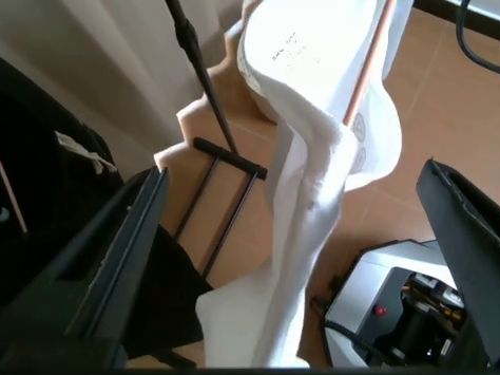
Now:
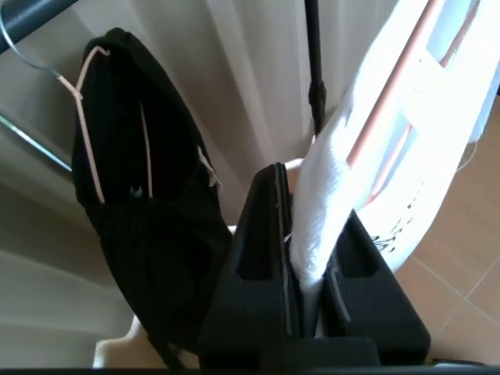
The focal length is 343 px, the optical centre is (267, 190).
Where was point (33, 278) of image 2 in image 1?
out of view
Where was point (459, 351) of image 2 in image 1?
[378, 235]
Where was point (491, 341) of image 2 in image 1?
[401, 219]
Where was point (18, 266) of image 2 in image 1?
out of view
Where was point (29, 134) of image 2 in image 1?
out of view
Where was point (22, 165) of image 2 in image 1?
out of view
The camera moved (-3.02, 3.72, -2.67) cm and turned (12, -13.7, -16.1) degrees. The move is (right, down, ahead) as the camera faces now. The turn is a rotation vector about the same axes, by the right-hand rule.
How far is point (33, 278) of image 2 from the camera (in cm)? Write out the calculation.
Match in image 1: out of view, so can't triangulate
Depth by eye ~ 76.3 cm
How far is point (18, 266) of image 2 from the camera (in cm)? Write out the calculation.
Match in image 1: out of view, so can't triangulate
Depth by eye ~ 71.3 cm
